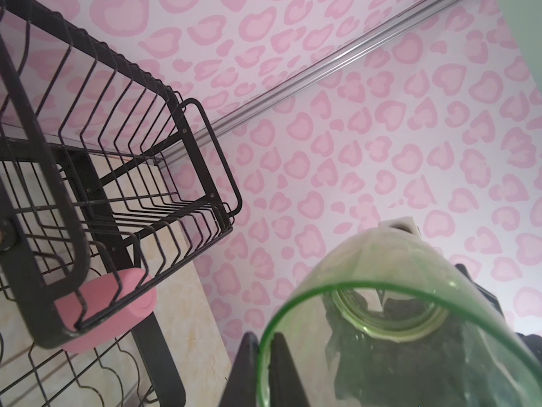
Depth to point (143,313), please. Use centimetres. Roughly is fine.
The camera is 32 cm from point (143,313).
Depth of point (152,13) from the viewer? Use centimetres. Roughly is fine.
Depth: 34 cm.
depth from camera for point (156,374)
Use centimetres. Roughly is fine.
Its depth is about 42 cm.
Now find how far point (341,169) is from point (169,322). Use centimetres. Roughly is fine.
Straight line: 53 cm.
Which is the closer of the two, point (446,114) or point (169,322)?
The closer one is point (169,322).
